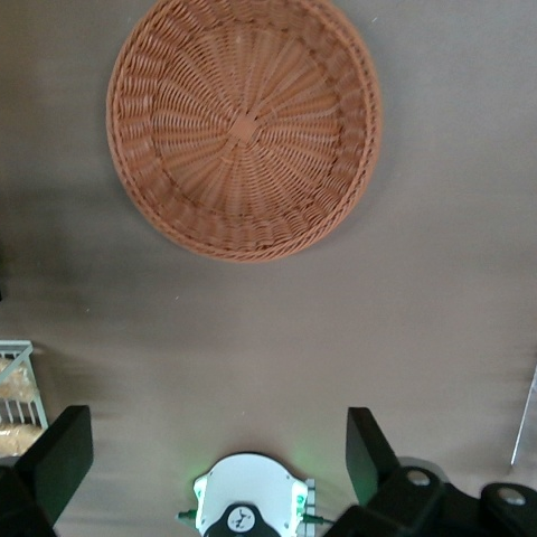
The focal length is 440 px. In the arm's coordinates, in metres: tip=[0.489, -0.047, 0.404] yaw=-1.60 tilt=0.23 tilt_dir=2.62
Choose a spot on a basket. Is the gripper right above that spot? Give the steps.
Basket: at (243, 125)
Spot straight below the gripper: (277, 201)
Offset right in the picture ≈ -0.039 m
Offset up in the picture ≈ 0.089 m
Picture right, in the arm's axes = (cos(yaw), sin(yaw)) = (cos(-1.60), sin(-1.60)) = (-0.029, -1.000)
Picture up, in the arm's axes = (-sin(yaw), cos(yaw)) = (1.000, -0.029)
Move = offset right * picture right + offset up * picture up = -0.039 * (-0.029, -1.000) + 0.089 * (1.000, -0.029) = (0.090, 0.036) m
Target = tip + move = (0.489, -0.047) + (0.090, 0.036) = (0.579, -0.011) m
Distance to move = sqrt(0.090^2 + 0.036^2) = 0.097 m
Lined up (within 0.02 m)? 0.097 >= 0.02, so no
